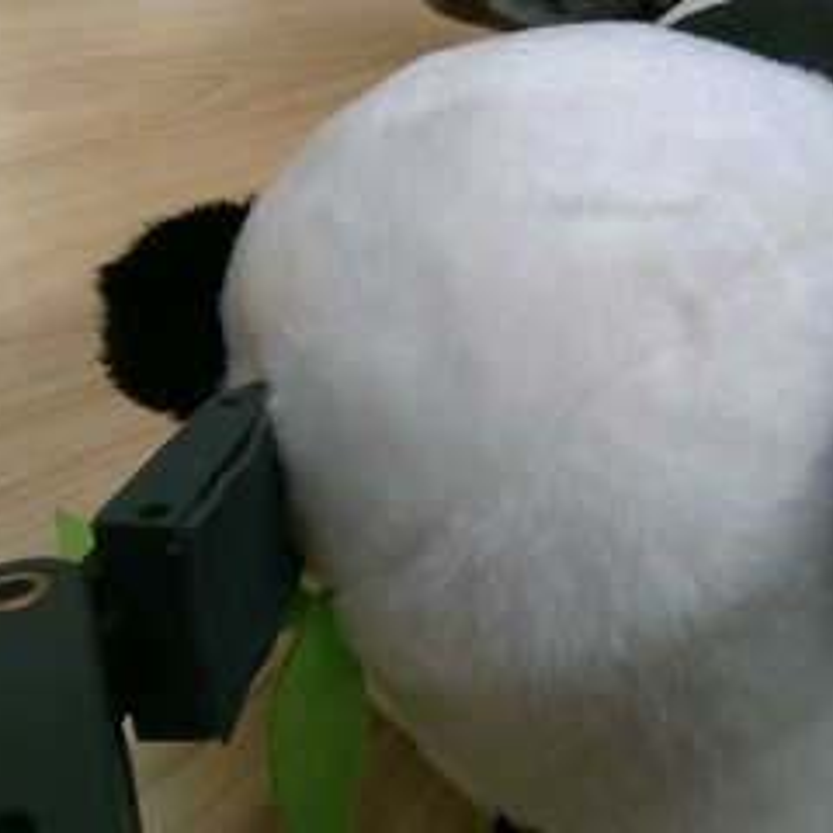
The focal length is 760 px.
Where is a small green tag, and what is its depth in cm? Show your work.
Position in the image: (317, 713)
Opposite edges: (268, 711), (373, 711)
Apparent size = 373 - 268 = 105 px
Actual size ≈ 1.4 cm
Distance from the camera = focal length * actual size / apparent size = 760 * 1.4 / 105 = 10.1 cm
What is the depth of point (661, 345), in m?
0.090
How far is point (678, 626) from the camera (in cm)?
8.1
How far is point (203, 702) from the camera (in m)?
0.069
